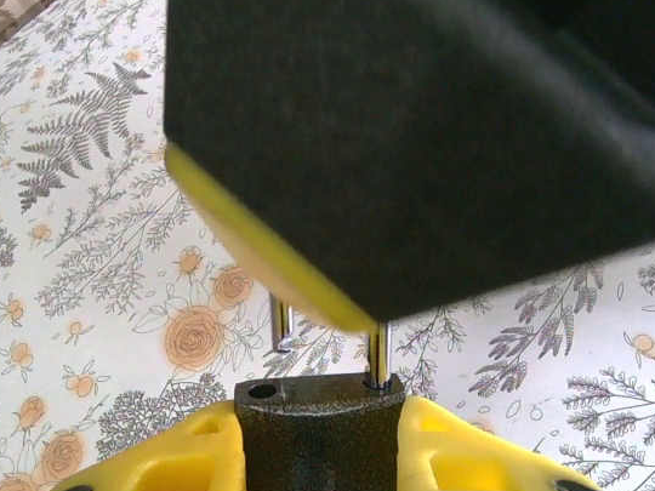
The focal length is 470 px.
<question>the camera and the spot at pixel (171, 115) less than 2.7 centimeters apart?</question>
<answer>no</answer>
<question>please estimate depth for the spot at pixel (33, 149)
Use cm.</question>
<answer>39.9 centimeters</answer>
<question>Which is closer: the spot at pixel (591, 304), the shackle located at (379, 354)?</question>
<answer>the shackle located at (379, 354)</answer>
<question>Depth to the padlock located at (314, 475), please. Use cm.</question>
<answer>8.3 centimeters</answer>
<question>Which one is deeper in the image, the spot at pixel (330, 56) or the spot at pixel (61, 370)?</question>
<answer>the spot at pixel (61, 370)</answer>
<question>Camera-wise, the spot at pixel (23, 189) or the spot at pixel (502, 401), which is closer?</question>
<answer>the spot at pixel (502, 401)</answer>
